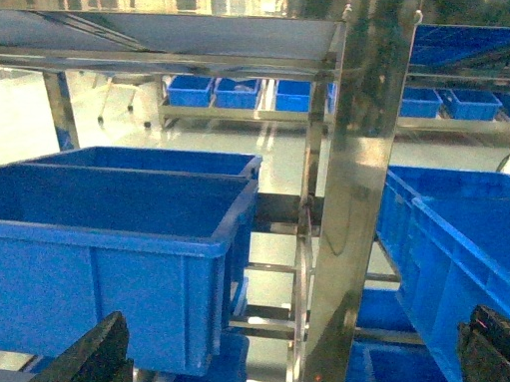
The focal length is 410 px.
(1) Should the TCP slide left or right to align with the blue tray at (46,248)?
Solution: Left.
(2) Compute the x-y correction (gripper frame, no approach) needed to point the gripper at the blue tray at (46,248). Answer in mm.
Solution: 234 mm to the left, then 158 mm down.
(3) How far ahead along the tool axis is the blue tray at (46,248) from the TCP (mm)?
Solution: 284 mm.
